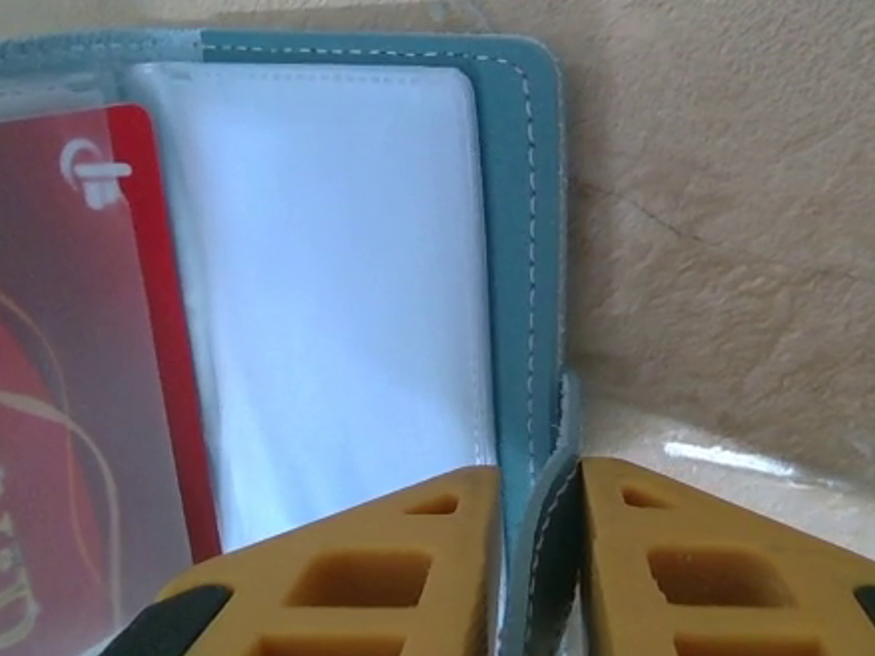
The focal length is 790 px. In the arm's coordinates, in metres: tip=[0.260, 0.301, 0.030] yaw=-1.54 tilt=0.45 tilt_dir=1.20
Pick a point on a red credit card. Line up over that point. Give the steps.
Red credit card: at (44, 308)
Spot straight below the gripper: (543, 497)
Offset right in the image ≈ -0.072 m
Offset up in the image ≈ 0.016 m
Image right, in the arm's axes = (cos(yaw), sin(yaw)) = (cos(-1.54), sin(-1.54)) = (0.031, -1.000)
Image up, in the arm's axes = (-sin(yaw), cos(yaw)) = (1.000, 0.031)
Move = offset right × image right + offset up × image up = -0.072 × (0.031, -1.000) + 0.016 × (1.000, 0.031) = (0.014, 0.072) m
New position = tip + move = (0.260, 0.301) + (0.014, 0.072) = (0.274, 0.373) m
Length of the move = √(0.014² + 0.072²) = 0.073 m
Lined up to begin with (within 0.02 m)? 0.073 ≥ 0.02, so no
